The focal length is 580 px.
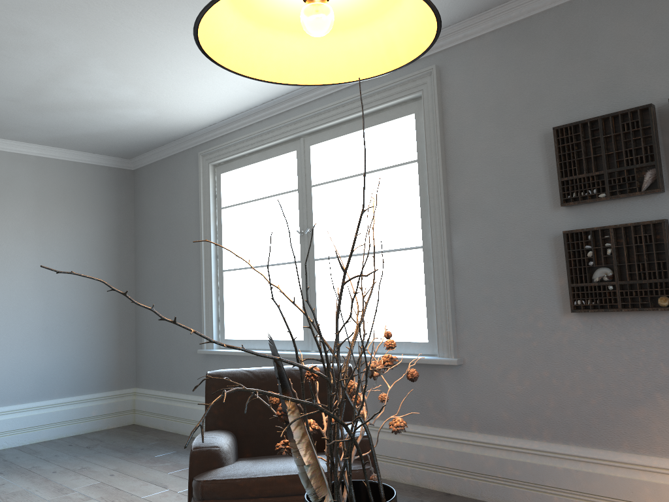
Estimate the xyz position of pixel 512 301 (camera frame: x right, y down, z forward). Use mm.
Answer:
(982, 296, 3194)

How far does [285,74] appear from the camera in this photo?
55.8 inches

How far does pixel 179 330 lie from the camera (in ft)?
18.0

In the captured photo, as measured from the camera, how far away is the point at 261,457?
2904 mm

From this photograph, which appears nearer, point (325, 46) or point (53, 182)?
point (325, 46)

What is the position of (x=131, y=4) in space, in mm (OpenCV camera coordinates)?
(-1068, -1279, 3051)

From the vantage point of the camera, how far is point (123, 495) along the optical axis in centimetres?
360

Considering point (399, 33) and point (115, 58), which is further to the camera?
point (115, 58)

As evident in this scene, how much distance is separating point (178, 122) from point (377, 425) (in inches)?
119

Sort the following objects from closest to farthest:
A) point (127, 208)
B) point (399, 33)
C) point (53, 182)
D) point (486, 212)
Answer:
point (399, 33)
point (486, 212)
point (53, 182)
point (127, 208)

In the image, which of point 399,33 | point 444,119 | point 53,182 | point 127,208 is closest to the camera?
point 399,33

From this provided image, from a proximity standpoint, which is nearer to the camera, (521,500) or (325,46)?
(325,46)

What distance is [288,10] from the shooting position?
1.32m

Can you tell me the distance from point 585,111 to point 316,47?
2058 millimetres

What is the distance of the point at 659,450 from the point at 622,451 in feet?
0.53

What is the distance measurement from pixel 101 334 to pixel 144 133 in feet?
6.82

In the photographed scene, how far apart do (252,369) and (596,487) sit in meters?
1.81

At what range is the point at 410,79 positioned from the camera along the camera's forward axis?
3.70 m

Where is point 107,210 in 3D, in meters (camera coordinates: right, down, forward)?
(-2.34, -0.38, 5.97)

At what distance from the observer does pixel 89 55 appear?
3636 mm

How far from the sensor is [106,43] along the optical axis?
3480mm

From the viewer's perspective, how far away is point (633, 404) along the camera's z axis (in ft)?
9.04

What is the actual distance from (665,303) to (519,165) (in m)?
1.03
